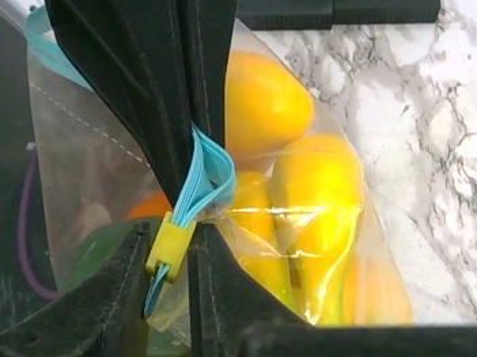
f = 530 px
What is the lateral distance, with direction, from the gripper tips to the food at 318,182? Right by 4.9 cm
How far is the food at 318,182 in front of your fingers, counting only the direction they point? About 3.7 cm
